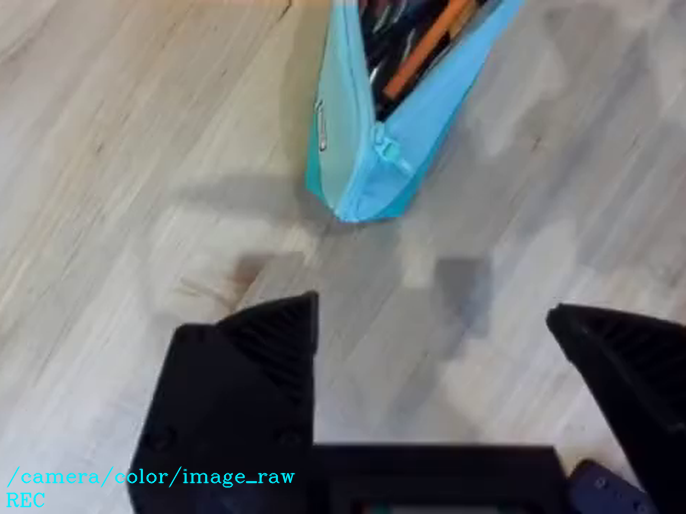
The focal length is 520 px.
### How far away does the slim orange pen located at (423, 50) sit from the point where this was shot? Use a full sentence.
The depth at the slim orange pen located at (423, 50) is 0.349 m.

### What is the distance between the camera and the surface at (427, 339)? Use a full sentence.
The distance from the camera to the surface at (427, 339) is 0.401 m.

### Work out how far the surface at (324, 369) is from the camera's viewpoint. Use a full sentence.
The z-distance from the camera to the surface at (324, 369) is 0.394 m.

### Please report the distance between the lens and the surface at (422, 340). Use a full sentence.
Seen from the camera, the surface at (422, 340) lies at a depth of 0.401 m.

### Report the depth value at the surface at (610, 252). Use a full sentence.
The picture puts the surface at (610, 252) at a depth of 0.413 m.

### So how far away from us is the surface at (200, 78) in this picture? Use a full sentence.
The range from the camera to the surface at (200, 78) is 0.379 m.

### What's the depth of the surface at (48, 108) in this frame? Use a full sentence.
The z-distance from the camera to the surface at (48, 108) is 0.370 m.

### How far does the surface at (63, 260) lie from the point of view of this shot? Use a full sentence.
The surface at (63, 260) is at a depth of 0.374 m.

